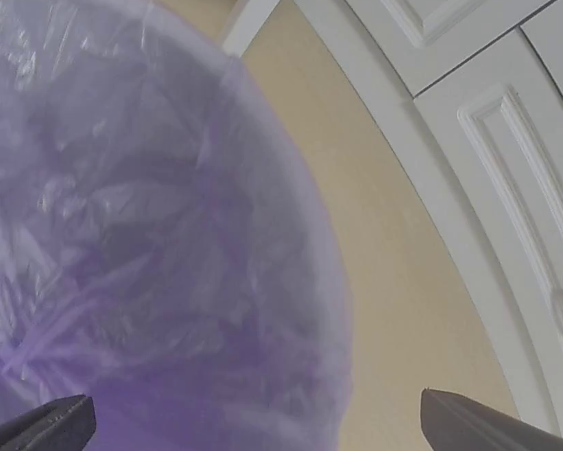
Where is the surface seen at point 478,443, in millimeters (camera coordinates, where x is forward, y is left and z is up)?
(68, -45, -49)

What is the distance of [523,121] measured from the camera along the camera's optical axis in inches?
15.67

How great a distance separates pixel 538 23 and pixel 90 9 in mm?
459

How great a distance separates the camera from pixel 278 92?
47.4 cm

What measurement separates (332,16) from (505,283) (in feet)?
1.655

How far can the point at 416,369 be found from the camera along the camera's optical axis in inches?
18.06

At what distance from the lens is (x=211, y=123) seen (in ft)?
0.403

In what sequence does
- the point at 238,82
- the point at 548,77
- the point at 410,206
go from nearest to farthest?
the point at 238,82 → the point at 548,77 → the point at 410,206

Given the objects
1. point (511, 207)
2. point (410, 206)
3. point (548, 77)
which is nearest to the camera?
point (548, 77)

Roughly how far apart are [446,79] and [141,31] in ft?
1.505

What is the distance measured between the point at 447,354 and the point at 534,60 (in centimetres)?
41.8

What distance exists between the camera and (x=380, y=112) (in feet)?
1.821

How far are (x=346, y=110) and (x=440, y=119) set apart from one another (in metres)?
0.143

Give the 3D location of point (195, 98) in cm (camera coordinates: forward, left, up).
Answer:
(11.8, 3.0, 4.4)

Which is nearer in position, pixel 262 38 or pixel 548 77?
pixel 548 77

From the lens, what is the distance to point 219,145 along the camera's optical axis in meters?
0.128

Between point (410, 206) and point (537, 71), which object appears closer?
point (537, 71)

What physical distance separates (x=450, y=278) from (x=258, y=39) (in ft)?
1.568

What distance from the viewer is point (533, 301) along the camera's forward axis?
0.477 metres

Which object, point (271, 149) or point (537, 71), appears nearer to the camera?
point (271, 149)

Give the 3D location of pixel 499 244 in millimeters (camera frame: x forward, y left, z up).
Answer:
(489, -325, -28)

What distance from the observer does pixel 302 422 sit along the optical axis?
100 millimetres

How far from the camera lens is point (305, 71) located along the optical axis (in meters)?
0.520
